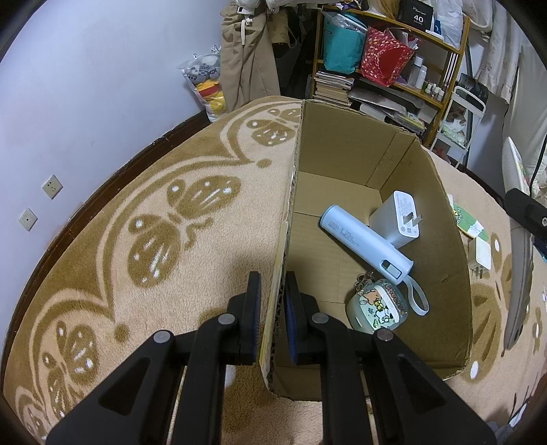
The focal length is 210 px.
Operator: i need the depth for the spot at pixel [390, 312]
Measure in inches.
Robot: around 6 in
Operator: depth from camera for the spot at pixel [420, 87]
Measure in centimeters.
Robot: around 70 cm
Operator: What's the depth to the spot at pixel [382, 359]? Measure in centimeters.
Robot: around 5 cm
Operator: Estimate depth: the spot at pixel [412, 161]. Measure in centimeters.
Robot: around 20 cm
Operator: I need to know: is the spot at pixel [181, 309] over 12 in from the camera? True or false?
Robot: false
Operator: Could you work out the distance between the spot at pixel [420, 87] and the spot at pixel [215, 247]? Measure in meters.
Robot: around 1.19 m
